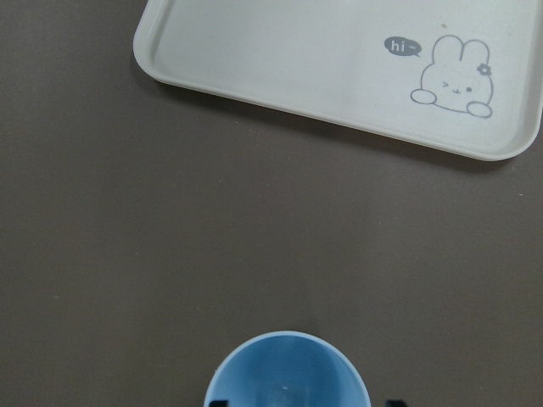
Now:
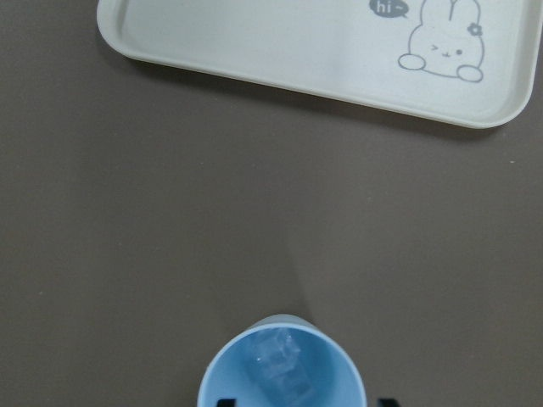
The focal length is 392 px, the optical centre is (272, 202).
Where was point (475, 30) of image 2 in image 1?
[484, 70]
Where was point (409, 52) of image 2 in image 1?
[421, 88]
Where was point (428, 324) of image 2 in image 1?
[436, 351]
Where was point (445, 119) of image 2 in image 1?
[455, 150]
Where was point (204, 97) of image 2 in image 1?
[226, 120]
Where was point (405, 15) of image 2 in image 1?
[417, 54]
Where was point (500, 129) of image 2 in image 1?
[509, 162]
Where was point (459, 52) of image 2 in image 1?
[469, 89]
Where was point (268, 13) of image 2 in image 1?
[290, 48]
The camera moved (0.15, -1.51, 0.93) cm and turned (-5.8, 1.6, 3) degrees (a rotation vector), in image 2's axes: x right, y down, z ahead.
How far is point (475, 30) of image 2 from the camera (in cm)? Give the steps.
Match in image 1: (484, 70)
Lens distortion: small
Without the rotation = (484, 70) rotated by (5.8, -1.6, -3) degrees = (470, 15)
Disparity in y = 15 − 30 = -15 px
Pixels from centre = 15 − 202 = -187 px
Depth = (focal length × move down − pixels from centre × move ahead) / disparity = (392 × (-1.51) − (-187) × 0.93) / (-15) = (-591.92 − (-173.91)) / (-15) = -418.01 / (-15) = 27.9 cm
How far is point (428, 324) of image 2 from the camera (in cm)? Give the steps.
Match in image 1: (436, 351)
Lens distortion: small
Without the rotation = (436, 351) rotated by (5.8, -1.6, -3) degrees = (425, 298)
Disparity in y = 298 − 324 = -26 px
Pixels from centre = 298 − 202 = 96 px
Depth = (focal length × move down − pixels from centre × move ahead) / disparity = (392 × (-1.51) − 96 × 0.93) / (-26) = (-591.92 − 89.28) / (-26) = -681.2 / (-26) = 26.2 cm
